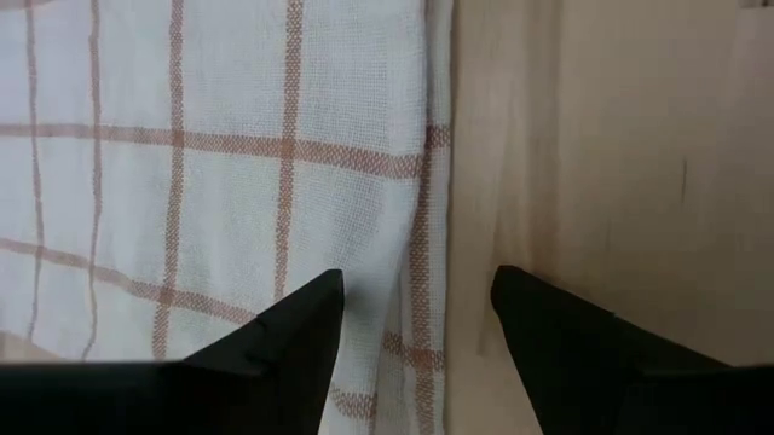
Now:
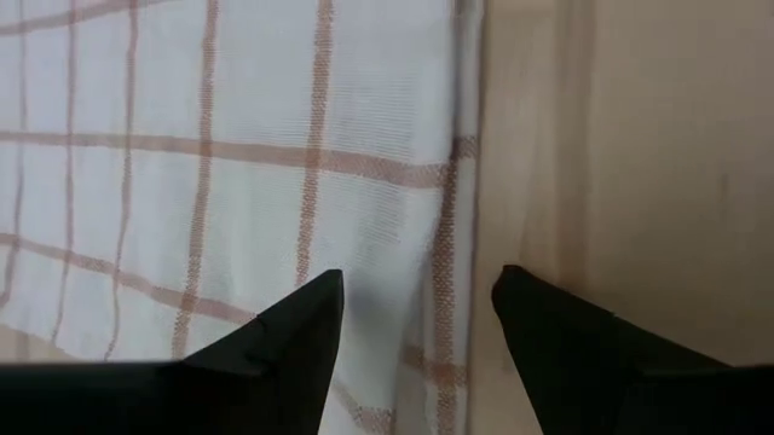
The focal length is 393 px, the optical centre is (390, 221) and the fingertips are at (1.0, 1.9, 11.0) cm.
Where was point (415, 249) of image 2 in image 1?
[394, 239]
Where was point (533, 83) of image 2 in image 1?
[504, 70]
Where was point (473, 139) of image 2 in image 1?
[446, 128]
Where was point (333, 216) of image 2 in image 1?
[310, 207]
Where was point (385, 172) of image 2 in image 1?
[361, 162]
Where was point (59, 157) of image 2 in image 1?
[25, 149]
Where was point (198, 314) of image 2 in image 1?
[178, 308]
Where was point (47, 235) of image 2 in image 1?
[17, 229]
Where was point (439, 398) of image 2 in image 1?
[417, 382]
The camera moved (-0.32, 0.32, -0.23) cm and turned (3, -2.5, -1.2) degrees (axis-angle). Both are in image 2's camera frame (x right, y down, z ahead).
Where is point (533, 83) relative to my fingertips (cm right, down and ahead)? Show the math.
In image 1: (504, 70)
Lens distortion: small
Corrected for the turn = (504, 70) rotated by (-3, 2.5, 1.2) degrees = (523, 94)
Shift in y = 94 - 83 = 11 px
Pixels from centre = 94 - 221 = -127 px
Depth = (focal length * move down - pixels from centre * move ahead) / shift = (393 * 0.32 - (-127) * (-0.23)) / 11 = (125.76 - 29.21) / 11 = 96.55 / 11 = 8.8 cm
Right of the camera = (x - centre x) * depth / focal length = (533 - 390) * 8.8 / 393 = 3.2 cm
Down from the camera = (y - centre y) * depth / focal length = (83 - 221) * 8.8 / 393 = -3.1 cm
Offset = (right, down, depth) - fingertips = (3.2, -3.1, 8.8) - (1.0, 1.9, 11.0) = (2.2, -5.0, -2.2) cm
Is that point where the fingertips would close? no
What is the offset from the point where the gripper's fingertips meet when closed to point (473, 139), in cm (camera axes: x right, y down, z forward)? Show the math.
In image 1: (446, 128)
Lens distortion: small
Corrected for the turn = (446, 128) rotated by (-3, 2.5, 1.2) degrees = (465, 150)
Shift in y = 150 - 139 = 11 px
Pixels from centre = 150 - 221 = -71 px
Depth = (focal length * move down - pixels from centre * move ahead) / shift = (393 * 0.32 - (-71) * (-0.23)) / 11 = (125.76 - 16.33) / 11 = 109.43 / 11 = 9.9 cm
Right of the camera = (x - centre x) * depth / focal length = (473 - 390) * 9.9 / 393 = 2.1 cm
Down from the camera = (y - centre y) * depth / focal length = (139 - 221) * 9.9 / 393 = -2.1 cm
Offset = (right, down, depth) - fingertips = (2.1, -2.1, 9.9) - (1.0, 1.9, 11.0) = (1.1, -4.0, -1.1) cm
Is that point where the fingertips would close? no
